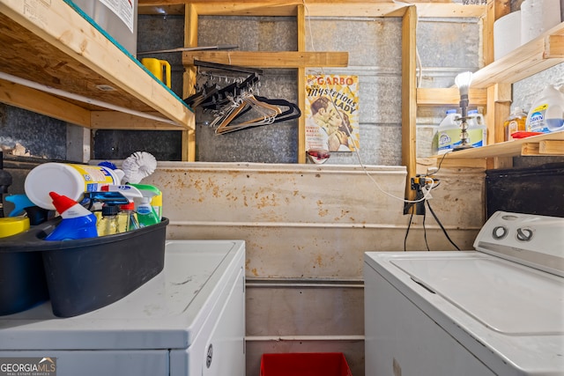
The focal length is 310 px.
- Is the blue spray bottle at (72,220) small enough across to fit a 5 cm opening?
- No.
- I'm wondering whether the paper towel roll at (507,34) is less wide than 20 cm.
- Yes.
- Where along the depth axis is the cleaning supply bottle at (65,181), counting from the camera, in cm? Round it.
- 81 cm.
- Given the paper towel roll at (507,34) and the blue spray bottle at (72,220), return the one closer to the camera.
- The blue spray bottle.
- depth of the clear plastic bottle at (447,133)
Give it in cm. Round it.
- 142 cm.
